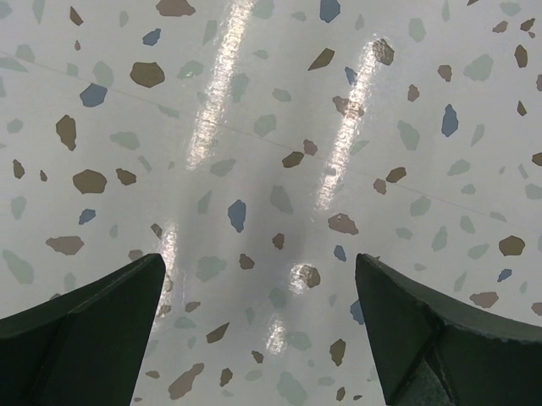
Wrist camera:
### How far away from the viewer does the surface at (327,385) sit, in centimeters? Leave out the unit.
22.3

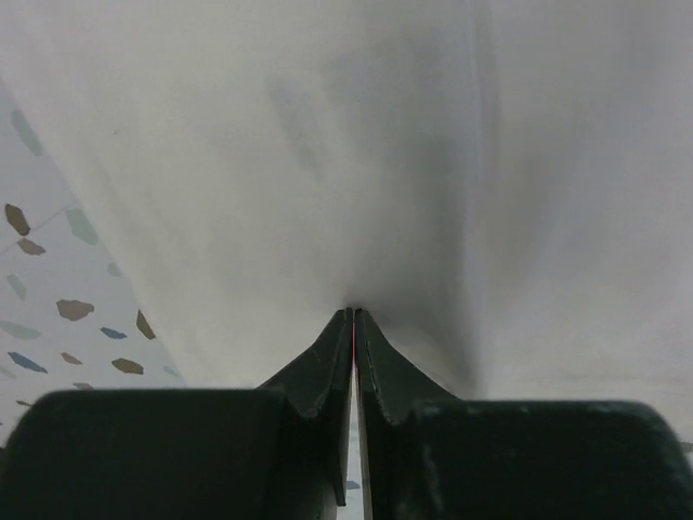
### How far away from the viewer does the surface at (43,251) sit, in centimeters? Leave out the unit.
16.4

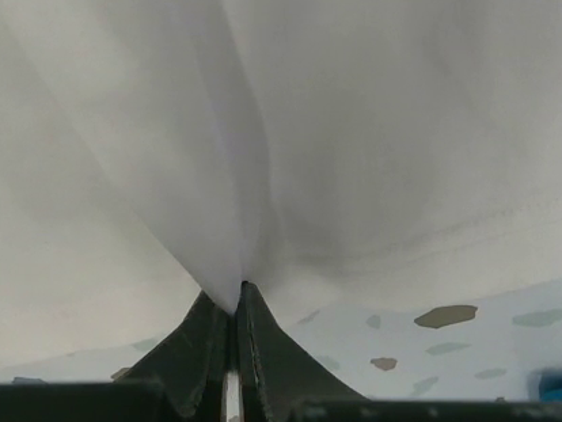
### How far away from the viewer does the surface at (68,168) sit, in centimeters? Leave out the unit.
13.7

